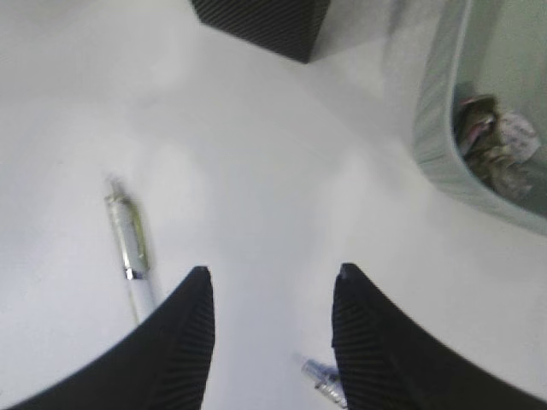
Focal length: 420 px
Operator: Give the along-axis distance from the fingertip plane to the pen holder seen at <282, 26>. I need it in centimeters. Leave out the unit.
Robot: 12.9
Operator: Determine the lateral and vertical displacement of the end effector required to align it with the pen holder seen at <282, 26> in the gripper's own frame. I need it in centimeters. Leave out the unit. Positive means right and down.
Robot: [0.8, -6.0]
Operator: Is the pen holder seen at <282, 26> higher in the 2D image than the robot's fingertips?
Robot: yes
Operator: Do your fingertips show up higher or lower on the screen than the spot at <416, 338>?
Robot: higher
